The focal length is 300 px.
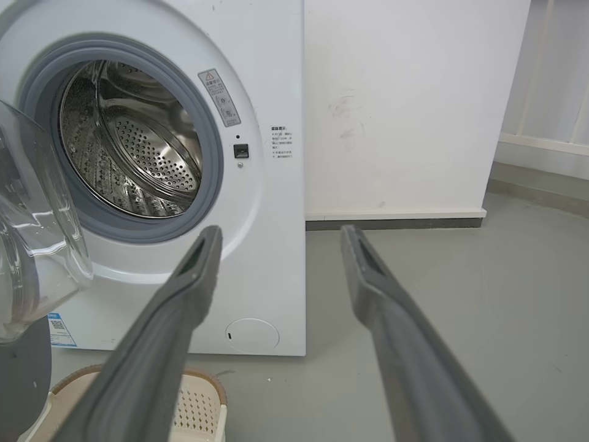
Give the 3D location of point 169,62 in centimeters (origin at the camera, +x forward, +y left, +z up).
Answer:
(40.7, 17.5, 22.1)

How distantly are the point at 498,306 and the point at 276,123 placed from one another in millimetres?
782

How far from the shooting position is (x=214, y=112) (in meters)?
0.439

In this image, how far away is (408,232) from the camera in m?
1.164

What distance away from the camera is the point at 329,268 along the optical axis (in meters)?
0.984

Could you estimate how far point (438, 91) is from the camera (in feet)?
3.141

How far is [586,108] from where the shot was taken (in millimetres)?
1284

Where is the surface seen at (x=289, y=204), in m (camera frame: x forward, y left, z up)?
(0.485, 0.010, 0.027)

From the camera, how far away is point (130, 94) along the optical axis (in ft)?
2.518

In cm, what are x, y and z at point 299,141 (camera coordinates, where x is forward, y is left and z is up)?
(43.6, -0.6, 11.4)

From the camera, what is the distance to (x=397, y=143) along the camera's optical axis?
1.034m

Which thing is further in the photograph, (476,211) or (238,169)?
(476,211)

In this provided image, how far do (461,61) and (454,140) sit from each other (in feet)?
0.786

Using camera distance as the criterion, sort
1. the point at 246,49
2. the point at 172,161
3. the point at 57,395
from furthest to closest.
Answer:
the point at 172,161 → the point at 57,395 → the point at 246,49

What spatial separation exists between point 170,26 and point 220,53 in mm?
74

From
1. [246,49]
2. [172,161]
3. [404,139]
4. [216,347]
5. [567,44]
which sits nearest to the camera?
[246,49]

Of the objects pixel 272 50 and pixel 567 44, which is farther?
pixel 567 44

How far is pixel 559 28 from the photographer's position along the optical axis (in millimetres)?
1232

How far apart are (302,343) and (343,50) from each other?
821mm

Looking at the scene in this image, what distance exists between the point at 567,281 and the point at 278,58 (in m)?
1.041

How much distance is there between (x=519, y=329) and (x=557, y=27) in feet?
4.171

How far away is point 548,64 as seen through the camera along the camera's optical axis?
1302 mm
